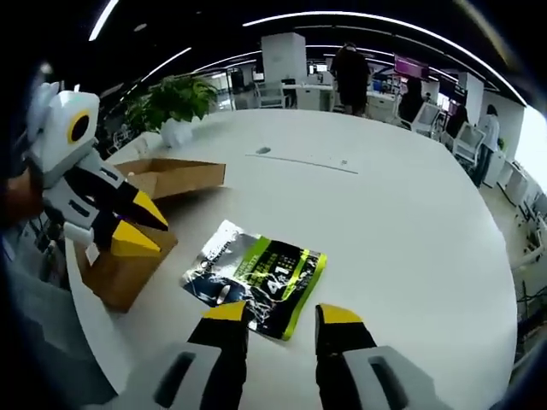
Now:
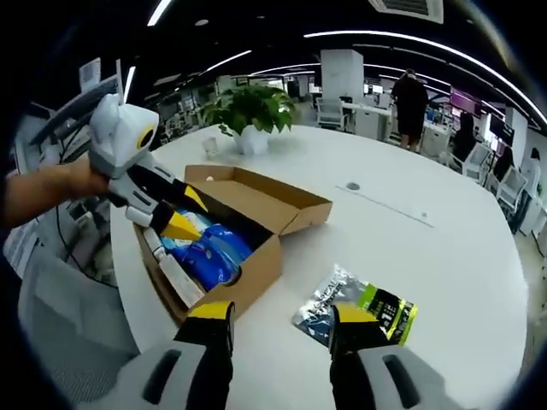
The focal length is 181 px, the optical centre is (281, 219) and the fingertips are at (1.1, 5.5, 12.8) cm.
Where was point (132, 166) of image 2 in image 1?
[69, 170]
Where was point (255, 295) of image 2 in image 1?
[152, 268]
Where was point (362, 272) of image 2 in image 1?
[255, 226]
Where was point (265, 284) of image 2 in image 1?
[162, 256]
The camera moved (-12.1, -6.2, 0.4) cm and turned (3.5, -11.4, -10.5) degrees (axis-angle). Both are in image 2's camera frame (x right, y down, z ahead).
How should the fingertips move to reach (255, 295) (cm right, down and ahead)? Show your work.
In image 1: (152, 268)
Lens distortion: too large to triangulate
Depth by eye ≈ 23.8 cm
Right of the camera ≈ -3.7 cm
Down from the camera ≈ 10.8 cm
From the fingertips = (right, down, depth) − fingertips = (-3.7, 10.8, 23.8) − (1.1, 5.5, 12.8) = (-4.8, 5.3, 11.0) cm
Would closing now pinch that exact spot? no
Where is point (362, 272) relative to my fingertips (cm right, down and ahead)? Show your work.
In image 1: (255, 226)
Lens distortion: too large to triangulate
Depth by eye ≈ 26.7 cm
Right of the camera ≈ 13.4 cm
Down from the camera ≈ 8.6 cm
From the fingertips = (right, down, depth) − fingertips = (13.4, 8.6, 26.7) − (1.1, 5.5, 12.8) = (12.3, 3.1, 13.9) cm
Would closing now pinch that exact spot? no
